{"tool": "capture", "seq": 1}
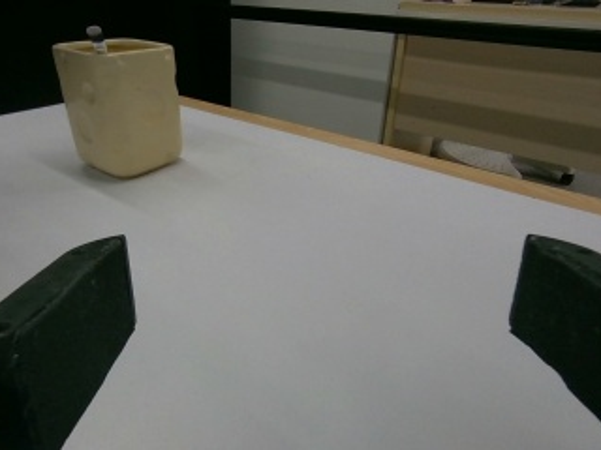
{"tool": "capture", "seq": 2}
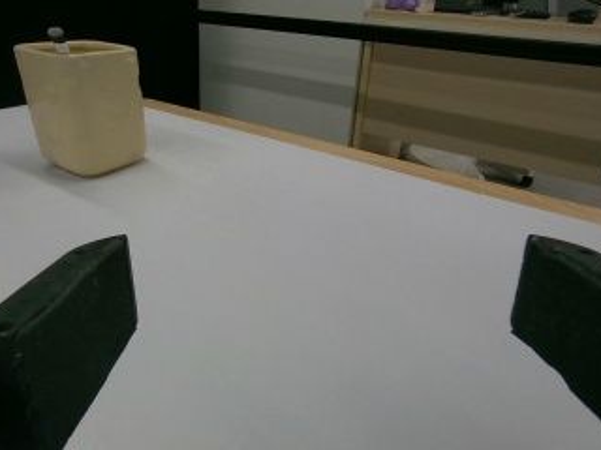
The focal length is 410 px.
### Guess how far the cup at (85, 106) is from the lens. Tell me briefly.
The distance from the camera to the cup at (85, 106) is 34.8 centimeters.

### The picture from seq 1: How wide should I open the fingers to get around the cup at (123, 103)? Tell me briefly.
The true width of the cup at (123, 103) is 9.9 centimeters.

